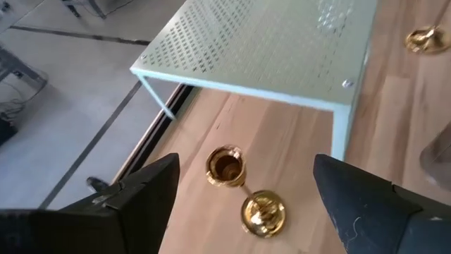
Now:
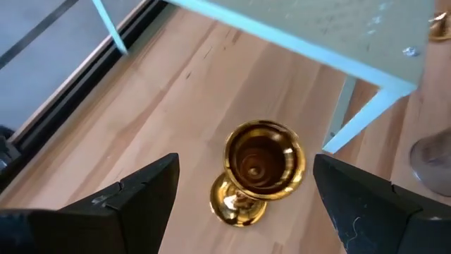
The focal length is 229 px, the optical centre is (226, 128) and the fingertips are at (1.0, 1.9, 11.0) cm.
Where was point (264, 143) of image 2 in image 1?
[232, 159]
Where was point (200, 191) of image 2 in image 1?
[233, 217]
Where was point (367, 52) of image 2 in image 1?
[314, 90]
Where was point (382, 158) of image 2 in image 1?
[392, 169]
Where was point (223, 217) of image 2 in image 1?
[253, 232]
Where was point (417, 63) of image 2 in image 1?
[352, 90]
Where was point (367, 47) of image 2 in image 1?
[312, 86]
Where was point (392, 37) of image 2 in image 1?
[334, 76]
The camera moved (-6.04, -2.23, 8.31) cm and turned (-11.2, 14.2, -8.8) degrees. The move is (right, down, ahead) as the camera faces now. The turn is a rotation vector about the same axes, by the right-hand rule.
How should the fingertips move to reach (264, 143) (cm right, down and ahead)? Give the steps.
Match in image 1: (232, 159)
Lens distortion: small
With the camera's turn undone = (232, 159) rotated by (11.2, -14.2, 8.8) degrees = (173, 110)
Disparity in x = 173 - 264 = -91 px
Pixels from centre = 173 - 226 = -53 px
Depth = (focal length · move right - pixels from centre · move ahead) / disparity = (229 · (-6.04) - (-53) · 8.31) / (-91) = (-1383.16 - (-440.43)) / (-91) = -942.73 / (-91) = 10.4 cm
Right of the camera = (x - centre x) · depth / focal length = (264 - 226) · 10.4 / 229 = 1.7 cm
Down from the camera = (y - centre y) · depth / focal length = (143 - 128) · 10.4 / 229 = 0.7 cm
Offset = (right, down, depth) - fingertips = (1.7, 0.7, 10.4) - (1.0, 1.9, 11.0) = (0.7, -1.2, -0.6) cm
Is that point where the fingertips would close? maybe
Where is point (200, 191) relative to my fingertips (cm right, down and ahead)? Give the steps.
Match in image 1: (233, 217)
Lens distortion: small
With the camera's turn undone = (233, 217) rotated by (11.2, -14.2, 8.8) degrees = (167, 166)
Disparity in x = 167 - 200 = -33 px
Pixels from centre = 167 - 226 = -59 px
Depth = (focal length · move right - pixels from centre · move ahead) / disparity = (229 · (-6.04) - (-59) · 8.31) / (-33) = (-1383.16 - (-490.29)) / (-33) = -892.87 / (-33) = 27.1 cm
Right of the camera = (x - centre x) · depth / focal length = (200 - 226) · 27.1 / 229 = -3.1 cm
Down from the camera = (y - centre y) · depth / focal length = (191 - 128) · 27.1 / 229 = 7.5 cm
Offset = (right, down, depth) - fingertips = (-3.1, 7.5, 27.1) - (1.0, 1.9, 11.0) = (-4.1, 5.6, 16.1) cm
Is that point where the fingertips would close? no
